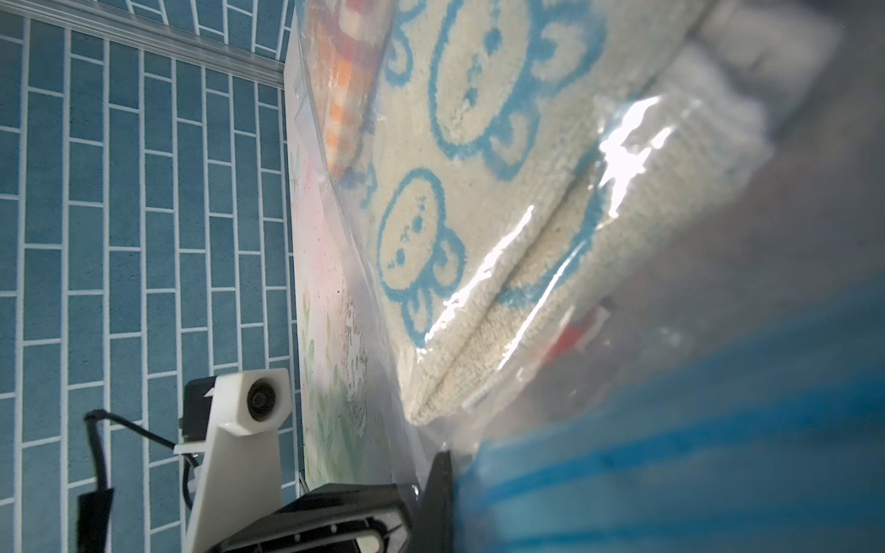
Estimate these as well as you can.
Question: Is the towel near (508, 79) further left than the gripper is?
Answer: No

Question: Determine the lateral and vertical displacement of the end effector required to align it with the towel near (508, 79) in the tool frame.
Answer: It's 1.8 centimetres right and 9.8 centimetres up.

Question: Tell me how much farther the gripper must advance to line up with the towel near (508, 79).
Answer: Around 4.7 centimetres forward.

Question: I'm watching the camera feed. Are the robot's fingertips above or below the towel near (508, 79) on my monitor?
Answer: In the camera image, the robot's fingertips are below the towel near (508, 79).

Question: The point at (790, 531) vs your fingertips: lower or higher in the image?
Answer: The point at (790, 531) is lower in the image.

